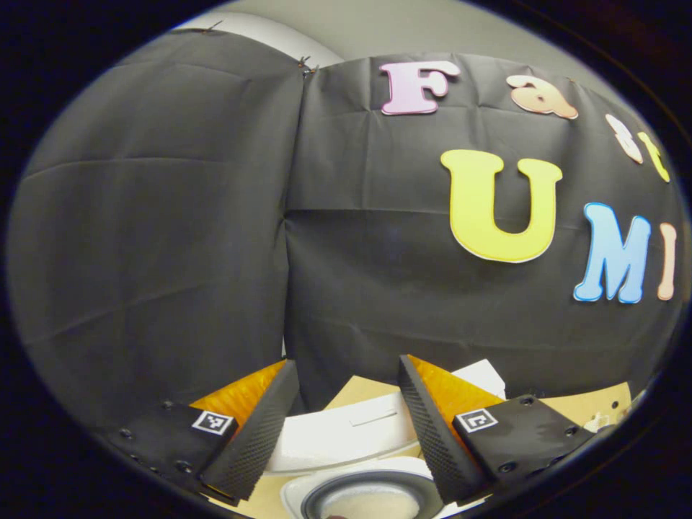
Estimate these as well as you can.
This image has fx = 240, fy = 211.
The camera's distance to the spot at 489,318 comes out to 533 mm.
Straight-line distance, the spot at 507,122 to the spot at 202,142: 915 mm.
The spot at 410,343 has a depth from the camera of 639 mm.
